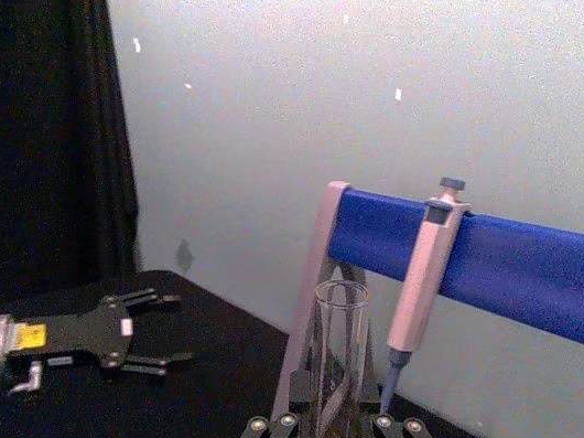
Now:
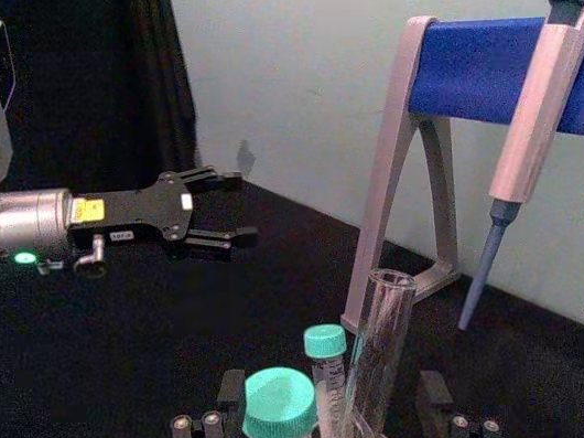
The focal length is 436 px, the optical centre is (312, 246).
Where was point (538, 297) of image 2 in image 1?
[442, 410]
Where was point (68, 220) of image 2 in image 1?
[9, 346]
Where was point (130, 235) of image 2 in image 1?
[69, 360]
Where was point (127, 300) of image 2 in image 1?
[53, 413]
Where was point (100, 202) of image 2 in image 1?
[42, 328]
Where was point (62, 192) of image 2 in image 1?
[5, 318]
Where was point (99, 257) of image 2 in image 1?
[36, 385]
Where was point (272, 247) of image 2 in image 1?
[205, 354]
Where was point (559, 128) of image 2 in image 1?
[440, 292]
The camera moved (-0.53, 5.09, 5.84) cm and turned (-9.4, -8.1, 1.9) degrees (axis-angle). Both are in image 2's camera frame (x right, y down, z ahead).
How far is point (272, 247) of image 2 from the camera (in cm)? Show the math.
Match in image 1: (205, 354)
Lens distortion: small
Without the rotation = (205, 354) rotated by (9.4, 8.1, -1.9) degrees = (273, 281)
Shift in y = 281 - 247 = 34 px
Pixels from centre = 281 - 246 = 35 px
Depth = (focal length * move down - pixels from centre * move ahead) / shift = (436 * 5.09 - 35 * 5.84) / 34 = (2219.24 - 204.4) / 34 = 2014.84 / 34 = 59.3 cm
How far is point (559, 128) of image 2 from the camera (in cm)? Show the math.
Match in image 1: (440, 292)
Lens distortion: small
Without the rotation = (440, 292) rotated by (9.4, 8.1, -1.9) degrees = (510, 215)
Shift in y = 215 - 128 = 87 px
Pixels from centre = 215 - 246 = -31 px
Depth = (focal length * move down - pixels from centre * move ahead) / shift = (436 * 5.09 - (-31) * 5.84) / 87 = (2219.24 - (-181.04)) / 87 = 2400.28 / 87 = 27.6 cm
